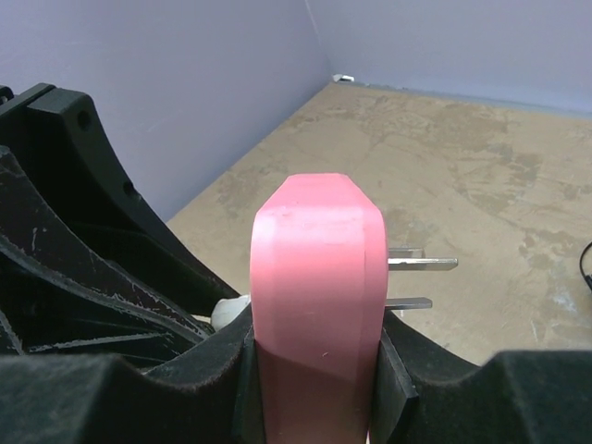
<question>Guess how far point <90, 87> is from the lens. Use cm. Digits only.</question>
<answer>56.2</answer>
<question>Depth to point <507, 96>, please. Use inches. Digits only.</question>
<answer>21.6</answer>
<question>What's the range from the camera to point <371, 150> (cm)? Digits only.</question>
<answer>57.3</answer>
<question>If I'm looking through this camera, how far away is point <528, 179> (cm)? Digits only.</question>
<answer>42.4</answer>
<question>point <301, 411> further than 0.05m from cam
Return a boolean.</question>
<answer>True</answer>
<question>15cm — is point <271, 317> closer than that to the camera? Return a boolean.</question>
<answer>True</answer>
